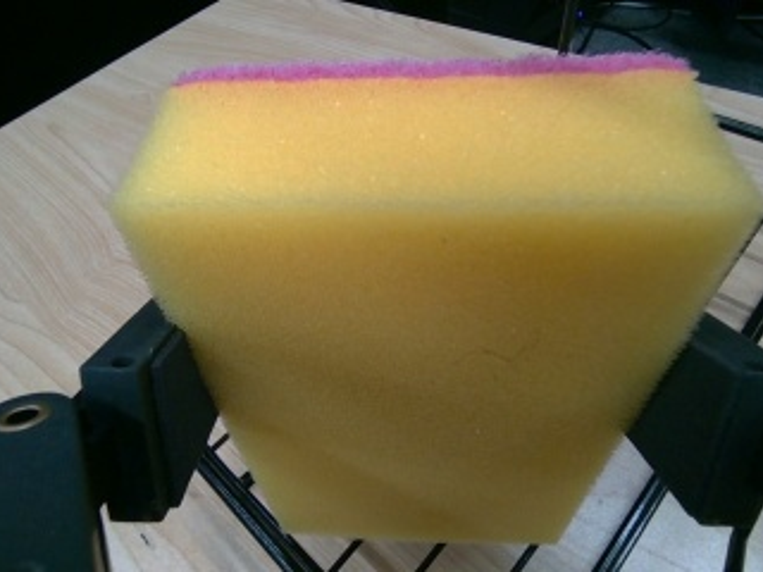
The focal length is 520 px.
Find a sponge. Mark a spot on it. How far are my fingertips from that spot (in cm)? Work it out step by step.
Where the fingertips would meet: at (409, 316), depth: about 11.2 cm
Sponge: at (437, 322), depth: about 5.6 cm
Forward = object depth - fingertip depth = 5.6 - 11.2 = -5.6 cm
Right of the fingertips: about -0.1 cm
Down from the fingertips: about -0.3 cm
Straight-line distance = sqrt(forward^2 + right^2 + down^2) = sqrt((-5.6)^2 + (-0.1)^2 + (-0.3)^2) = 5.6 cm
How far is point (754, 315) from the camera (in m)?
0.195
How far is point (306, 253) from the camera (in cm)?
5.0
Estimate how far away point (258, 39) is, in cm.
40.9
